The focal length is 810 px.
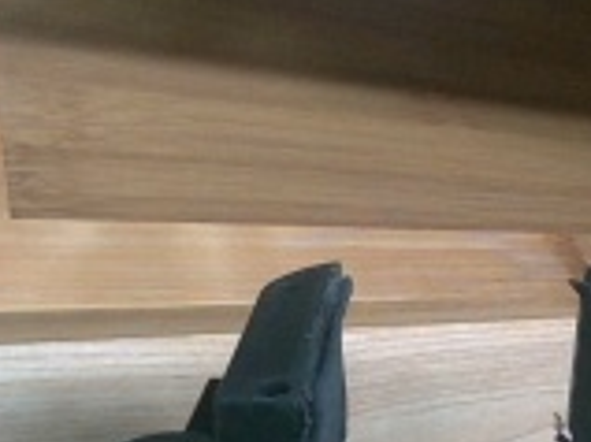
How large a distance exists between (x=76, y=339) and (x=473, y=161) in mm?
123

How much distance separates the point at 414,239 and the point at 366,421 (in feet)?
0.151

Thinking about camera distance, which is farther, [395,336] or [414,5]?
[414,5]

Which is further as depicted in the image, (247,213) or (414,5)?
(414,5)

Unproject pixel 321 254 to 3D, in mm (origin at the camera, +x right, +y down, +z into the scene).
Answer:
(6, 7, 169)

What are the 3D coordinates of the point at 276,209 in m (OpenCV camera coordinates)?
(-0.004, -0.002, 0.180)

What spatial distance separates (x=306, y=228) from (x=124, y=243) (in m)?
0.039

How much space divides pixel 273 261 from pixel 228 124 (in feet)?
0.148

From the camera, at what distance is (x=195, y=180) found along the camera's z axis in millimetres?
177

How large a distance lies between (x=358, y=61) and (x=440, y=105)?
0.087 ft

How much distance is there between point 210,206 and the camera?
0.174 m

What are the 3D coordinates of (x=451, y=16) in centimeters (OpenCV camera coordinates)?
(5.3, -6.8, 27.3)

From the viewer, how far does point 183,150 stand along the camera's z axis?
18.2 centimetres

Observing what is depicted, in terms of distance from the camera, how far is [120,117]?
0.182 m

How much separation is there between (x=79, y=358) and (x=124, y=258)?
0.78 inches

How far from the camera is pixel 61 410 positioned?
13.5 cm

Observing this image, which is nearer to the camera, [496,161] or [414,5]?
[496,161]

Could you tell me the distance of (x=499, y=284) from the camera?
0.600 feet

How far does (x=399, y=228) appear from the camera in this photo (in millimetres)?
191

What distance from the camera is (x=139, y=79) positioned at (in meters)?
0.193

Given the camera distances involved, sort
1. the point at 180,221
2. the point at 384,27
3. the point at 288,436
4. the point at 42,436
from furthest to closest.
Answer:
the point at 384,27 > the point at 180,221 > the point at 42,436 > the point at 288,436

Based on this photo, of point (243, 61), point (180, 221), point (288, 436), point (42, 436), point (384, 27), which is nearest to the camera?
point (288, 436)

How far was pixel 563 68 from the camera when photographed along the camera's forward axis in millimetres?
280
